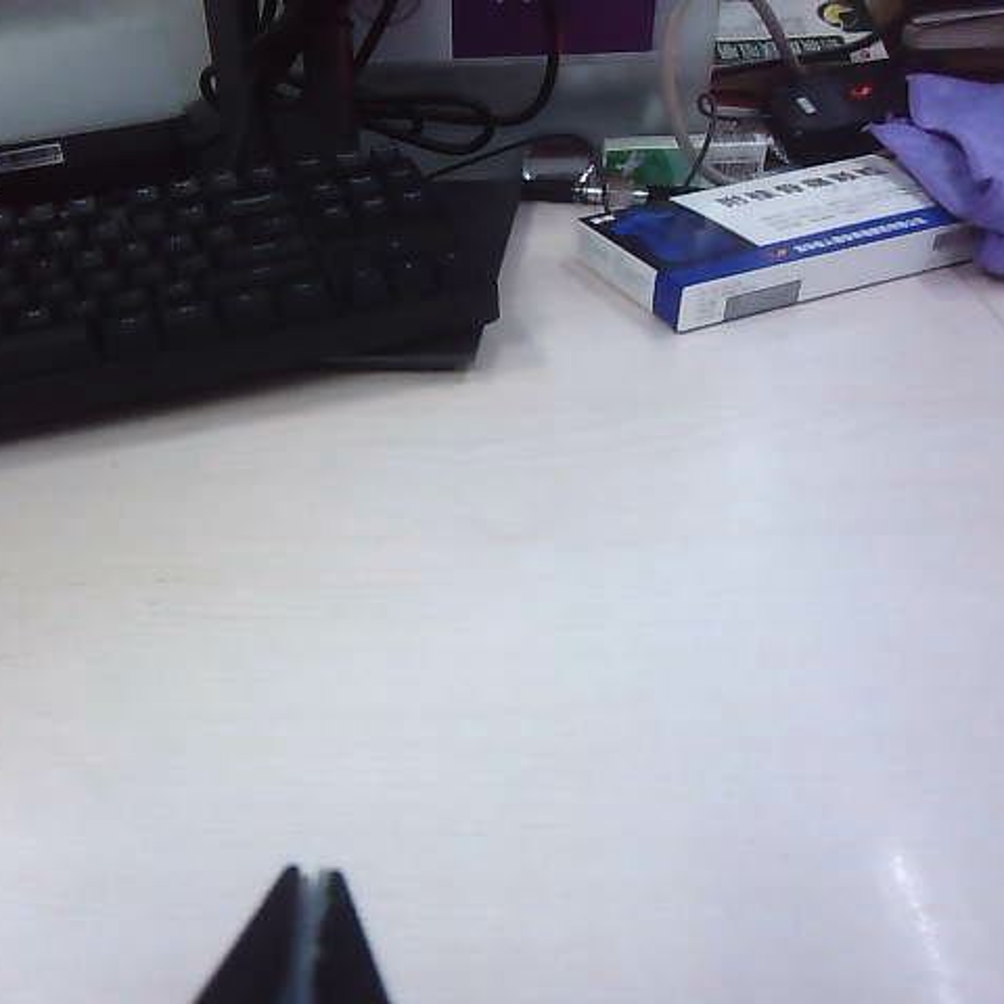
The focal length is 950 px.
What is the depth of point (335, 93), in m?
0.47
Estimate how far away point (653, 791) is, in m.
0.24
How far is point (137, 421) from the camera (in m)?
0.39
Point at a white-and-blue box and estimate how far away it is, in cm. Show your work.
Position in the image: (728, 252)
Edge pixels: (609, 280), (937, 203)
Size in pixels = sqrt((937 - 609)^2 + (280 - 203)^2) = 337 px
Real size ≈ 16.4 cm
Depth = focal length * real size / size in pixels = 950 * 16.4 / 337 = 46.2 cm
